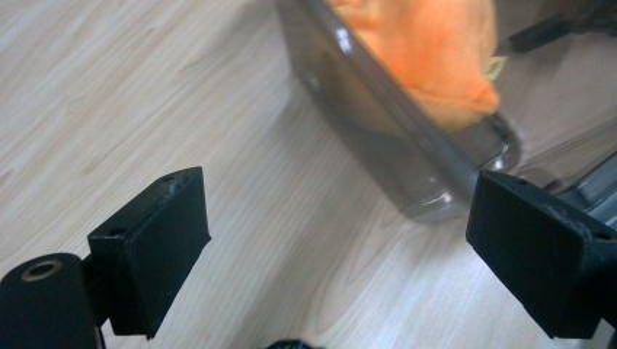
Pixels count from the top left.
When the point at x=601, y=306 and the point at x=31, y=214 are compared by distance to the camera, the closer is the point at x=601, y=306.
The depth at the point at x=12, y=179 is 260 millimetres.
The segment joining the point at x=393, y=38 and the point at x=325, y=284 has a length of 167 millimetres.
From the lens, the point at x=121, y=175 is about 259 millimetres away.
The actual distance between the point at x=12, y=179 and the point at x=121, y=175 is close to 92 millimetres.
